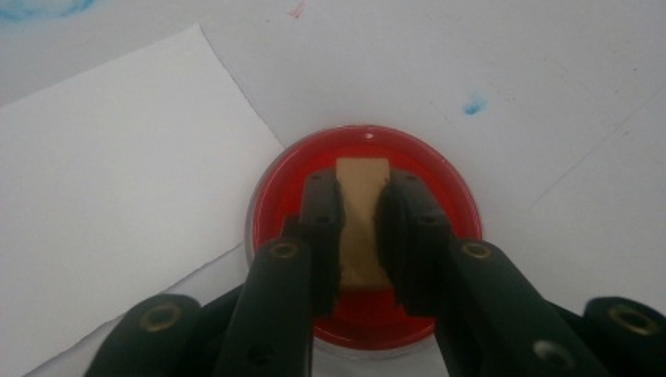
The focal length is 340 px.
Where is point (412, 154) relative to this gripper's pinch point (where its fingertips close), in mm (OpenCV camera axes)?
(20, -21, 10)

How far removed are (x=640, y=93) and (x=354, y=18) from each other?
138 millimetres

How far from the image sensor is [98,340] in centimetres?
10.8

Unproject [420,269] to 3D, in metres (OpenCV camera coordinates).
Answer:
(0.020, 0.018, 0.077)

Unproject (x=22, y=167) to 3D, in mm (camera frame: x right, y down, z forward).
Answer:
(-117, -8, 128)

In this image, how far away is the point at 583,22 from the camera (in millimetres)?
173

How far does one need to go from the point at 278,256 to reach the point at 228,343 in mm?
23

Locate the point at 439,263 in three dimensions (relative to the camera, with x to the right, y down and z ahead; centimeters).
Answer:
(2.4, 1.6, 7.6)

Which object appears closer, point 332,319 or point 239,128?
point 332,319

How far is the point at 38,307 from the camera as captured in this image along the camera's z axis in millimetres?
110

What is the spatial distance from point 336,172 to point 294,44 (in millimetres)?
86

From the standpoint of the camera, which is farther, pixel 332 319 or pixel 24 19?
pixel 24 19

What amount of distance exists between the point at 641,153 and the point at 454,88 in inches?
3.28

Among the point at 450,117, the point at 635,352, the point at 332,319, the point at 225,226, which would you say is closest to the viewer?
the point at 635,352

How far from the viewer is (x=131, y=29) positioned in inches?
6.18

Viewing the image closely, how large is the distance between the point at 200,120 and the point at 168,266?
0.059 meters

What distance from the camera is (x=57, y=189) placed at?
0.413 feet

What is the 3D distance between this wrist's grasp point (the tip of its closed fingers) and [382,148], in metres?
0.028

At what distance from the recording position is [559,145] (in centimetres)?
14.4

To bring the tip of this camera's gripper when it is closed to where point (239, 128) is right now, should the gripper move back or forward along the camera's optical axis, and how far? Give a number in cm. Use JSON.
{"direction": "forward", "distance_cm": 2.7}

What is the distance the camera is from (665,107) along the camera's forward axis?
155mm

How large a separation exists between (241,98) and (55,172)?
0.247ft

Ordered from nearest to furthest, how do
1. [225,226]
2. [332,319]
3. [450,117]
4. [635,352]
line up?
[635,352]
[332,319]
[225,226]
[450,117]

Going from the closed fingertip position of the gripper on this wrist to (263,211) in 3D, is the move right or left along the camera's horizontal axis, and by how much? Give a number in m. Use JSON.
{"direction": "left", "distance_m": 0.032}

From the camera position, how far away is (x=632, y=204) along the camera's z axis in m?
0.135

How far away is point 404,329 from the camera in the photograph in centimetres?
10.0
